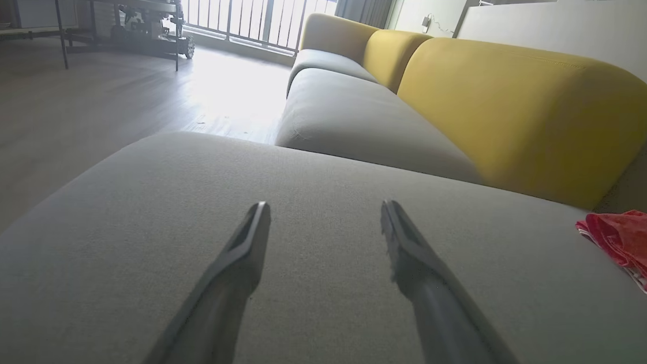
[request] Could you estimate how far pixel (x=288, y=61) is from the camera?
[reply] 2975 millimeters, roughly.
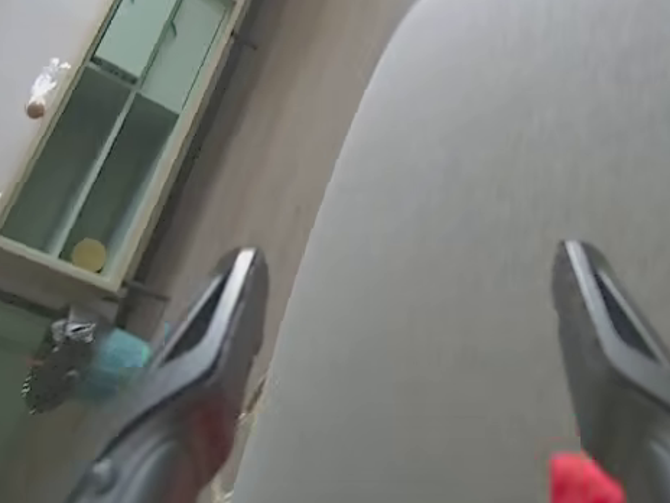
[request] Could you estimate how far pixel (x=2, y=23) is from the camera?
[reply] 2292 millimeters, roughly.
